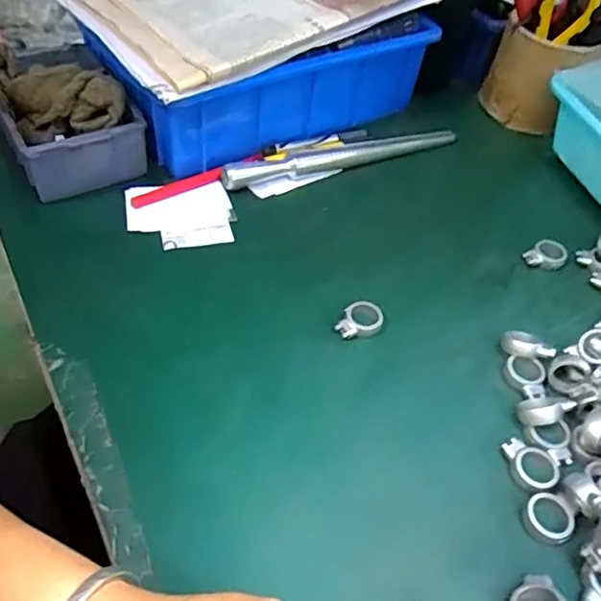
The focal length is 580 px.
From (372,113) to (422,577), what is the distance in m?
0.42

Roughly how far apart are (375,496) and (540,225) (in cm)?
30.0

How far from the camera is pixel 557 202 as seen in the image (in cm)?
53.5

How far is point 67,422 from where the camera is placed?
1.110 feet

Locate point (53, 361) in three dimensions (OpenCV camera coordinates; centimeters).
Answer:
(-15.5, 3.8, 36.4)

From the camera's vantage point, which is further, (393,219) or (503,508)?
(393,219)

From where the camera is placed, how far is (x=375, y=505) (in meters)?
0.33

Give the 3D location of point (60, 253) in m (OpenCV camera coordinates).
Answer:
(-0.179, -0.035, 0.432)

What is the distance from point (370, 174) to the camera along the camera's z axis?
20.61 inches

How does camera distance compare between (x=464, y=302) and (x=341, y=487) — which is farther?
(x=464, y=302)

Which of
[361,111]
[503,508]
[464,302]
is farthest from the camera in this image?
[361,111]

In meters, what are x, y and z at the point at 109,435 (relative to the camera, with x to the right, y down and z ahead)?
(-0.110, 0.078, 0.336)

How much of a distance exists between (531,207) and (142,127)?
0.34 metres

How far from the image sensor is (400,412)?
368 millimetres

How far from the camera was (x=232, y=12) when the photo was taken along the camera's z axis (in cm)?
47.6

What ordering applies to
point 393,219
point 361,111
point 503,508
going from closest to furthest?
1. point 503,508
2. point 393,219
3. point 361,111

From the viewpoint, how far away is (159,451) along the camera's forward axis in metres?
0.33

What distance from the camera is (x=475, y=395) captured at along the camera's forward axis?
383mm

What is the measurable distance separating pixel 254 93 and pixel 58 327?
0.24 meters

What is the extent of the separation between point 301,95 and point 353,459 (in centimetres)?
31.2

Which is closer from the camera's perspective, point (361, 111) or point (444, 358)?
point (444, 358)

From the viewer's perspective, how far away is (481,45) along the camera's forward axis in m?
0.61

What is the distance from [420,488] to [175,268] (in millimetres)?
230
